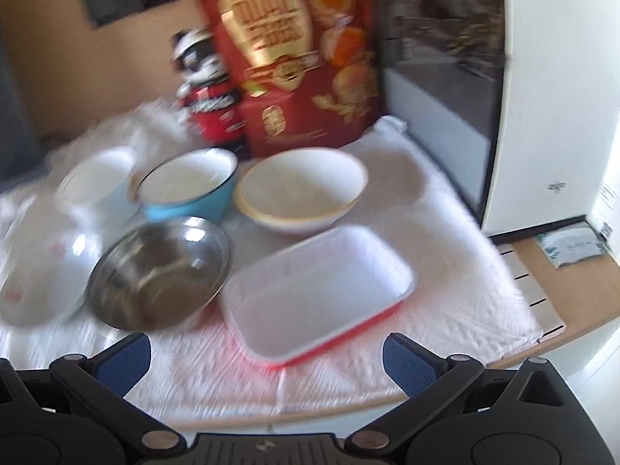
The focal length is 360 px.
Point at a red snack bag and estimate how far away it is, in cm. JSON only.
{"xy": [290, 48], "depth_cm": 45.6}
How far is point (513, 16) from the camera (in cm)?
18.9
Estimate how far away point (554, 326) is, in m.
0.268
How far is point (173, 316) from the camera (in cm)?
37.4
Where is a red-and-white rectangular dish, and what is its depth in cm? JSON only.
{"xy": [319, 289], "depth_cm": 36.3}
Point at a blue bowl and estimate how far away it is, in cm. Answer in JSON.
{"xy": [188, 187], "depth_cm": 50.8}
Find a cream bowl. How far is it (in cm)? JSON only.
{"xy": [302, 199], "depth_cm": 45.3}
